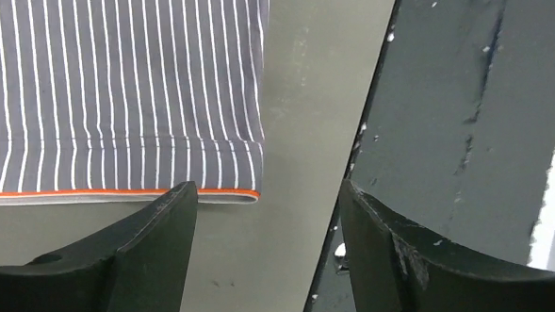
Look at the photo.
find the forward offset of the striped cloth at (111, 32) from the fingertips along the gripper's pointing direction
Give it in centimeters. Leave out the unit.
8.0
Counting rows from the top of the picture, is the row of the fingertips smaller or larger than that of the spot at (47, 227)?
smaller
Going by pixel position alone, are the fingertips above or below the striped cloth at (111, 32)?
below
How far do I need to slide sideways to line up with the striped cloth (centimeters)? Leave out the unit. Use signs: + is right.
-7.9
